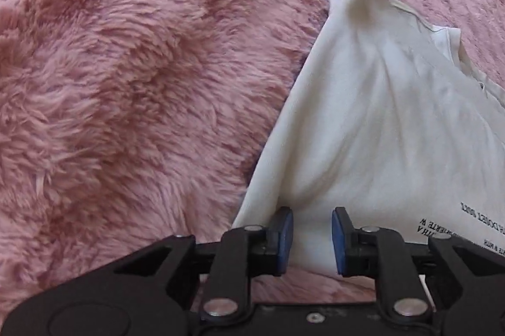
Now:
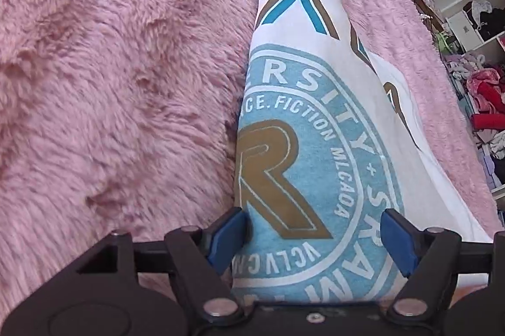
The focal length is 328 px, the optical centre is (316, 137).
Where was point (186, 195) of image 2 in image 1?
hidden
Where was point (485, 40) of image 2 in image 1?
out of view
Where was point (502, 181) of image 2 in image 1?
out of view
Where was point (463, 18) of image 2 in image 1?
out of view
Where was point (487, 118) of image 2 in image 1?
out of view
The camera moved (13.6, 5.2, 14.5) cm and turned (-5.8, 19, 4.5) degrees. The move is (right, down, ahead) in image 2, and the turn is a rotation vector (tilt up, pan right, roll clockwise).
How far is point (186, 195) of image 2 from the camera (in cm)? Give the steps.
In image 1: hidden, so can't triangulate
Depth by eye ≈ 15.0 cm
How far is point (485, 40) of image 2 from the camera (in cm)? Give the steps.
In image 1: out of view, so can't triangulate
Depth by eye ≈ 241.0 cm
